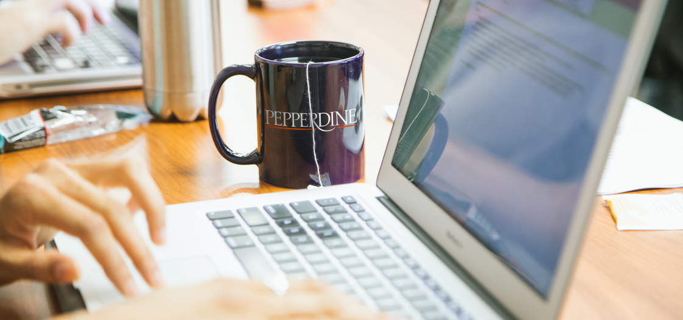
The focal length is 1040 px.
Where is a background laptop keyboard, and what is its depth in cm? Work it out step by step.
Location: (86, 50)
Edge pixels: (24, 59), (138, 41)
Span in the image = sqrt((138 - 24)**2 + (59 - 41)**2) = 115 px
True span ~ 11.1 cm
Distance from the camera = focal length * true span / span in the image = 1040 * 11.1 / 115 = 100.4 cm
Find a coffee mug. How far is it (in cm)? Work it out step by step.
Location: (302, 113)
Edge pixels: (300, 41), (303, 187)
Span in the image = sqrt((303 - 300)**2 + (187 - 41)**2) = 146 px
True span ~ 10.4 cm
Distance from the camera = focal length * true span / span in the image = 1040 * 10.4 / 146 = 74.1 cm
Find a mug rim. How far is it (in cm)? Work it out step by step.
Location: (305, 63)
Edge pixels: (254, 53), (363, 52)
Span in the image = sqrt((363 - 254)**2 + (53 - 52)**2) = 109 px
True span ~ 7.8 cm
Distance from the camera = focal length * true span / span in the image = 1040 * 7.8 / 109 = 74.4 cm
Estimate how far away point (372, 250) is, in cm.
62.9
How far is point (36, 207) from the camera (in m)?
0.62
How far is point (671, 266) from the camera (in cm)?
65.2
